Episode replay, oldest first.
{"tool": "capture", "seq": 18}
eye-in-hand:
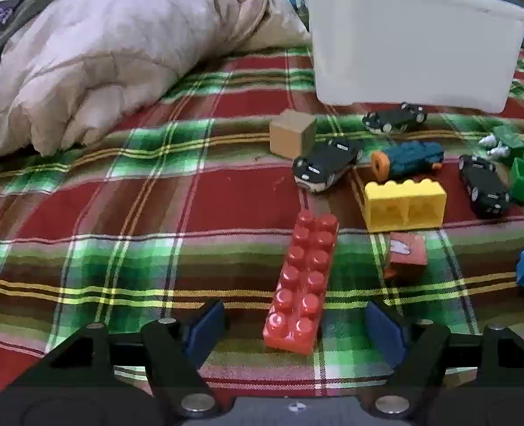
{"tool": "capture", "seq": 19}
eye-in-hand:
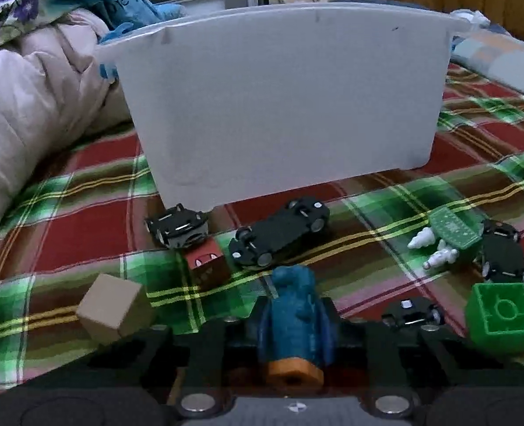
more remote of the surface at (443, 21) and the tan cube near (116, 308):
The surface at (443, 21).
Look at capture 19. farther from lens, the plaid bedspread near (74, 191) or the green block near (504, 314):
The plaid bedspread.
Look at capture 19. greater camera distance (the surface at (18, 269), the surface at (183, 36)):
The surface at (18, 269).
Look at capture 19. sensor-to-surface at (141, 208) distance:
26.0 cm.
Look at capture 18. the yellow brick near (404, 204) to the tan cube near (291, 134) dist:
10.9 cm.
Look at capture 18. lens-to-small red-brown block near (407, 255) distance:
15.6 cm.
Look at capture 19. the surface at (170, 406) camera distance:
5.7 cm.
